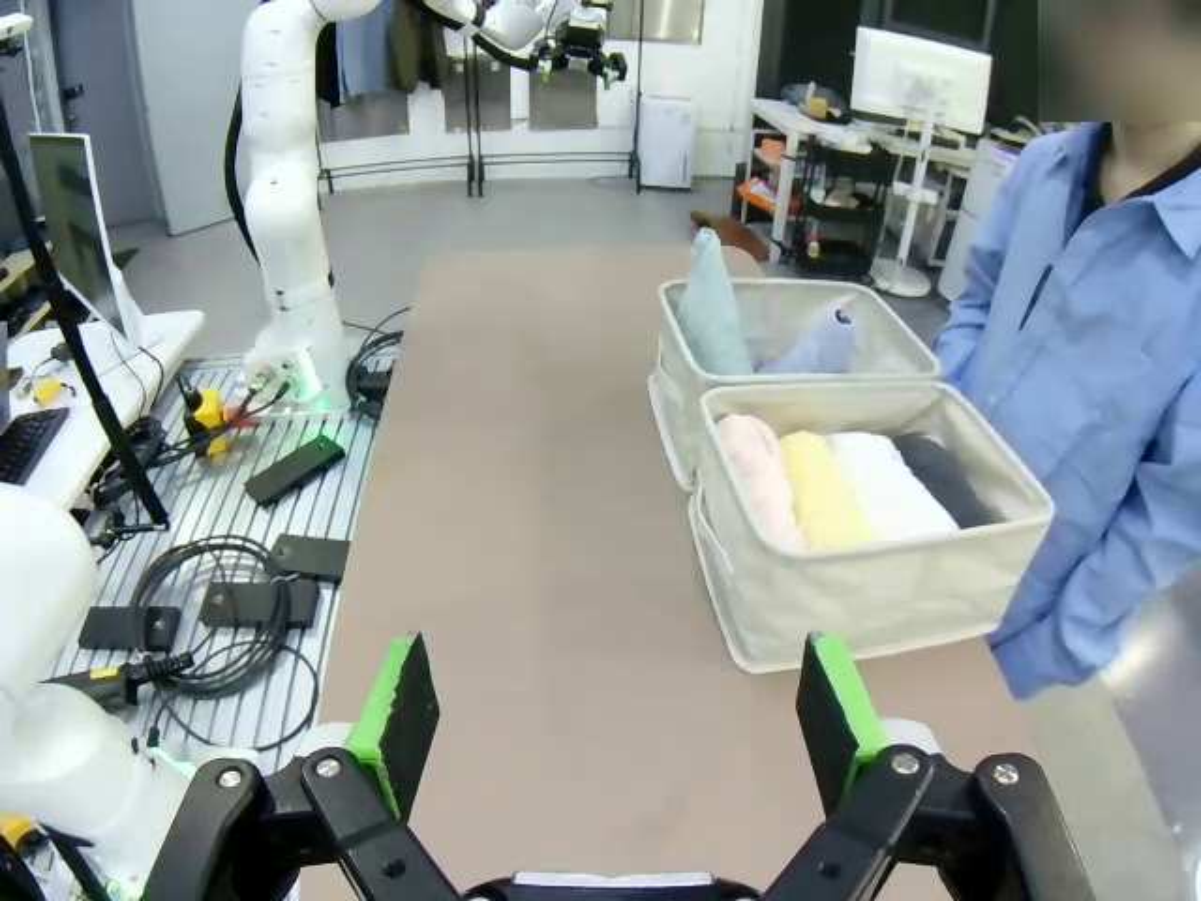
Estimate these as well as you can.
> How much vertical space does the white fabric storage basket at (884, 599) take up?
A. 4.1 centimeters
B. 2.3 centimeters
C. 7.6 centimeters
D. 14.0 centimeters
D
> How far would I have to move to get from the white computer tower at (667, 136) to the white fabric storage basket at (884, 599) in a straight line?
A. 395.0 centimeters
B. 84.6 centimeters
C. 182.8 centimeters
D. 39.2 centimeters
A
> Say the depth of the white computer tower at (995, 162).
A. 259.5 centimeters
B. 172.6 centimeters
A
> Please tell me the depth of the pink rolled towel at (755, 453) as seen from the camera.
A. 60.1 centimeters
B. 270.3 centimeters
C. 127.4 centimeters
A
